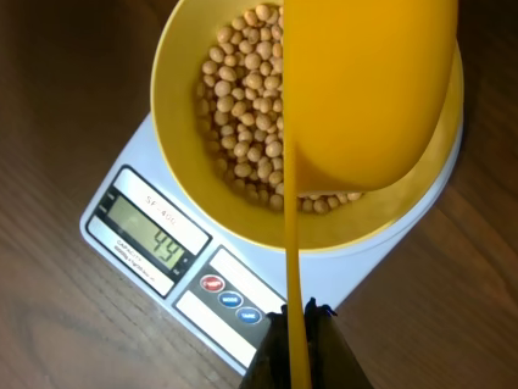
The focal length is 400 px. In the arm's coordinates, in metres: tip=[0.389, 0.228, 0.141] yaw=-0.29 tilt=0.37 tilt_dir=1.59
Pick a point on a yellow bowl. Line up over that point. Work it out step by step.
Yellow bowl: pixel (322, 235)
Where the gripper would land: (317, 249)
Gap right in the image ≈ 0.005 m
Gap up in the image ≈ 0.015 m
Image right, in the arm's axes = (cos(yaw), sin(yaw)) = (cos(-0.29), sin(-0.29)) = (0.958, -0.286)
Image up, in the arm's axes = (-sin(yaw), cos(yaw)) = (0.286, 0.958)
Move = gap right × image right + gap up × image up = 0.005 × (0.958, -0.286) + 0.015 × (0.286, 0.958) = (0.009, 0.013) m
Target = tip + move = (0.389, 0.228) + (0.009, 0.013) = (0.398, 0.241) m
Length of the move = √(0.009² + 0.013²) = 0.016 m
Already lined up (within 0.02 m)? 0.016 < 0.02, so yes
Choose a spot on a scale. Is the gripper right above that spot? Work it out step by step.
Scale: pixel (209, 273)
Where the gripper would land: (317, 249)
Gap right in the image ≈ -0.064 m
Gap up in the image ≈ -0.018 m
Image right, in the arm's axes = (cos(yaw), sin(yaw)) = (cos(-0.29), sin(-0.29)) = (0.958, -0.286)
Image up, in the arm's axes = (-sin(yaw), cos(yaw)) = (0.286, 0.958)
Move = gap right × image right + gap up × image up = -0.064 × (0.958, -0.286) + (-0.018) × (0.286, 0.958) = (-0.066, 0.001) m
Target = tip + move = (0.389, 0.228) + (-0.066, 0.001) = (0.323, 0.229) m
Length of the move = √((-0.066)² + 0.001²) = 0.066 m
Lined up (within 0.02 m)? 0.066 ≥ 0.02, so no
